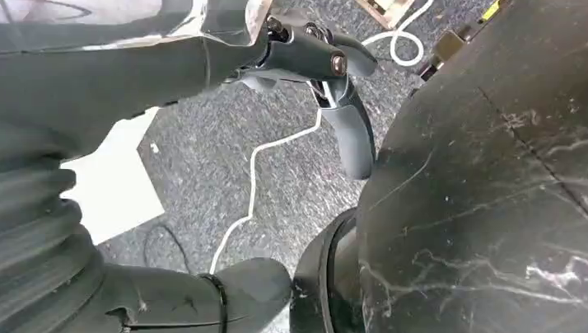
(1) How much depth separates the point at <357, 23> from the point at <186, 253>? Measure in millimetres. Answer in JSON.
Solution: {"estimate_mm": 398}
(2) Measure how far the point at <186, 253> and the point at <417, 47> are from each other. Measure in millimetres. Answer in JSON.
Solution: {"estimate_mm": 835}
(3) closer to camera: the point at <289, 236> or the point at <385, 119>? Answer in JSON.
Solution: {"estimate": "point at <385, 119>"}
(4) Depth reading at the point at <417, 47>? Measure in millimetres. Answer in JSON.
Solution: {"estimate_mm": 595}
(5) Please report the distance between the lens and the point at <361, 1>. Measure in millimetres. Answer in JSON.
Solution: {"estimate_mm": 639}
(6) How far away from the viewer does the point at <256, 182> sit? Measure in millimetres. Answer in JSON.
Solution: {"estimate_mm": 831}
